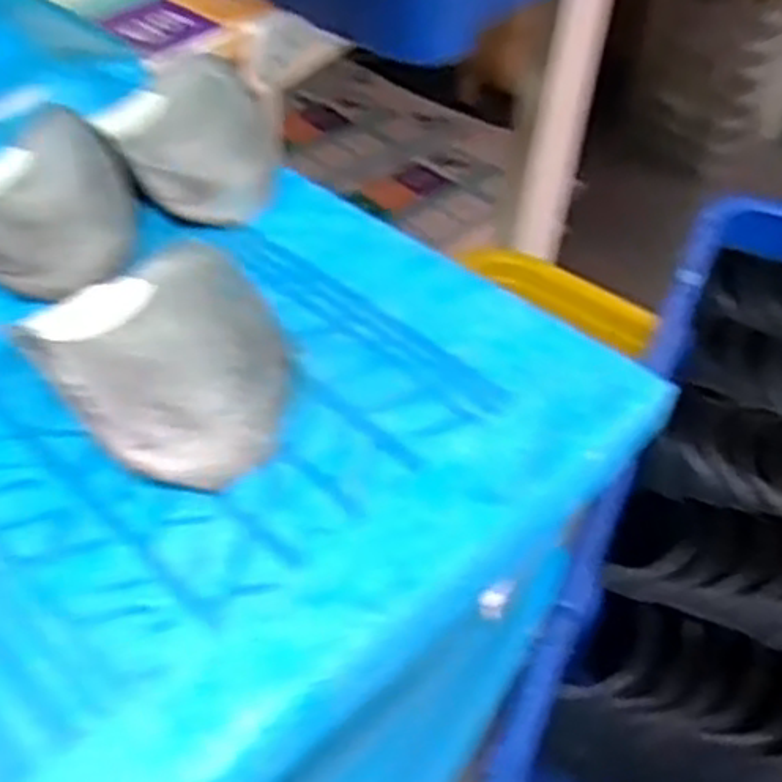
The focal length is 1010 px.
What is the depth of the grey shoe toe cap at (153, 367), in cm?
44.7
